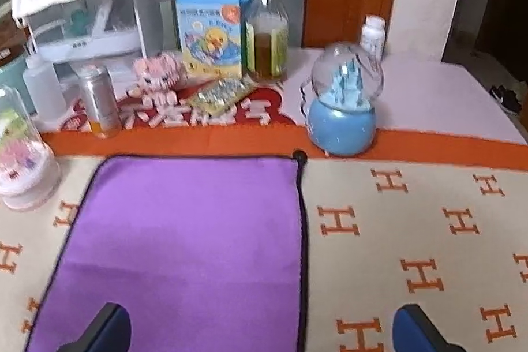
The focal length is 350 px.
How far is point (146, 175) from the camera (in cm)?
46.1
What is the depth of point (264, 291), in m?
0.36
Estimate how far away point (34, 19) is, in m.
0.51
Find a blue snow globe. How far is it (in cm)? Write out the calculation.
Position in the image: (348, 81)
Endpoints: (315, 95), (373, 103)
Apparent size = √((373 - 315)² + (103 - 95)²) = 59 px
Actual size ≈ 7.9 cm
Depth = focal length × actual size / apparent size = 350 × 7.9 / 59 = 46.9 cm
